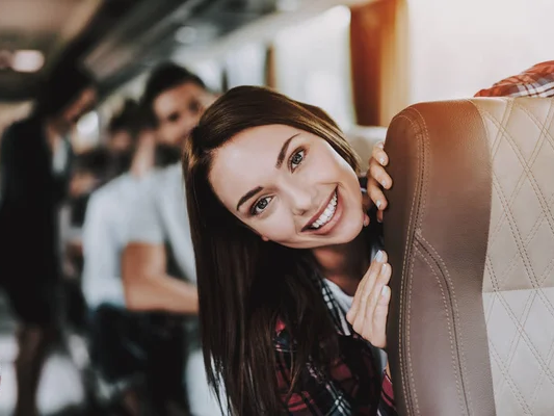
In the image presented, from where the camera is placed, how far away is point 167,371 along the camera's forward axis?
3064 mm

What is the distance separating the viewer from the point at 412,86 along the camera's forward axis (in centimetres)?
306

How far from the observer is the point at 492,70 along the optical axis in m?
2.59

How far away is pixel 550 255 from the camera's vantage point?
101cm

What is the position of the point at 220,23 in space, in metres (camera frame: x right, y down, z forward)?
(-0.31, -1.02, 3.33)

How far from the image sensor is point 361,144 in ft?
6.39

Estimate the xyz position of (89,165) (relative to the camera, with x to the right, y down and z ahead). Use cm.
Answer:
(-100, -23, 325)

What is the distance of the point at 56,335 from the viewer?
3.37 meters

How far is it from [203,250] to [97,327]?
2.06 m

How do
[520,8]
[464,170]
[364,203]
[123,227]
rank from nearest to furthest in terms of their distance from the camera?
[464,170] → [364,203] → [520,8] → [123,227]

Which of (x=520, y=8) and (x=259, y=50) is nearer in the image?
(x=520, y=8)

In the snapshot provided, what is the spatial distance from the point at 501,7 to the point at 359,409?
186cm

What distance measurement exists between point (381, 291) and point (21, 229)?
2.62 metres

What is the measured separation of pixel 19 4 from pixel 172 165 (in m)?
1.27

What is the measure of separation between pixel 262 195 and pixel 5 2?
259 cm

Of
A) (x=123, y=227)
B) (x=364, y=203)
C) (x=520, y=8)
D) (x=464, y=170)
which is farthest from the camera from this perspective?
(x=123, y=227)

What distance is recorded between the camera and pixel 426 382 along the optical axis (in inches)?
38.8

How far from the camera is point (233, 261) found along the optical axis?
148 cm

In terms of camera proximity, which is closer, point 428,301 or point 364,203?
point 428,301

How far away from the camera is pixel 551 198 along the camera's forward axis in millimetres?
989

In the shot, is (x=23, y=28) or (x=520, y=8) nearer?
(x=520, y=8)

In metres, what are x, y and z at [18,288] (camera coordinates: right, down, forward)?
(-1.36, 0.42, 3.21)

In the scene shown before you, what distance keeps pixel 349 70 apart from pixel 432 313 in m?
2.58
